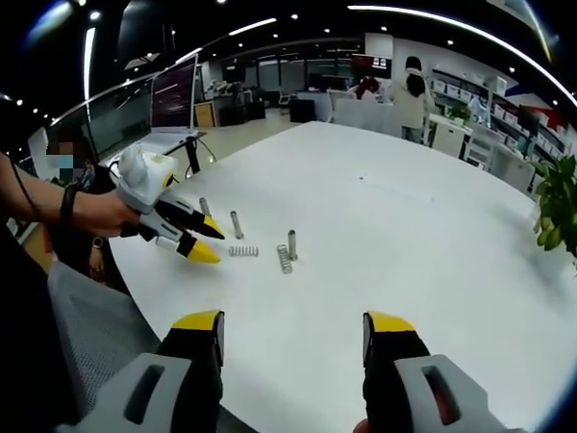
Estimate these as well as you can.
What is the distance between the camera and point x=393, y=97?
around 1.943 m
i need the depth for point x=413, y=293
around 0.259 m
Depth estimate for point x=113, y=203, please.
around 0.197 m
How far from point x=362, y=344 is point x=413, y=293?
around 0.120 m
